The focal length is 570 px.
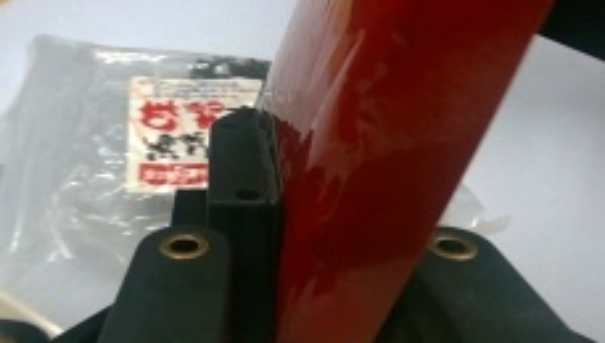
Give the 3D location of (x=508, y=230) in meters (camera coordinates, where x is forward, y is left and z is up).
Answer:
(0.363, -0.124, -0.036)

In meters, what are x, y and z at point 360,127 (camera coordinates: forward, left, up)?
(0.060, -0.006, 0.004)

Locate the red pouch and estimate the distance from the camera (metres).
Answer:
(405,117), 0.059 metres

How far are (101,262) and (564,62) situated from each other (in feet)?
1.47

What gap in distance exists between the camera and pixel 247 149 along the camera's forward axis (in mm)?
100

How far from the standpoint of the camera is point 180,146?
0.31 m

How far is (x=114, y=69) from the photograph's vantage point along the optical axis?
352mm

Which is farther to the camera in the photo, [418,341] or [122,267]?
[122,267]

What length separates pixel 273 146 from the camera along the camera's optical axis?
0.327 feet

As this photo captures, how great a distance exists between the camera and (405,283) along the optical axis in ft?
0.24

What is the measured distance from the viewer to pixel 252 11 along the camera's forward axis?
48.0 centimetres

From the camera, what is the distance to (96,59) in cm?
35.9

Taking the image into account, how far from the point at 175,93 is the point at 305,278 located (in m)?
0.28

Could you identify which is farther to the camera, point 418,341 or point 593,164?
point 593,164

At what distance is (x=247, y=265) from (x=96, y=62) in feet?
1.03

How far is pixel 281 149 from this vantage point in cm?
9.1

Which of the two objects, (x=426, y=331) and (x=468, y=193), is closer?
(x=426, y=331)

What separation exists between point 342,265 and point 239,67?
32.3 centimetres
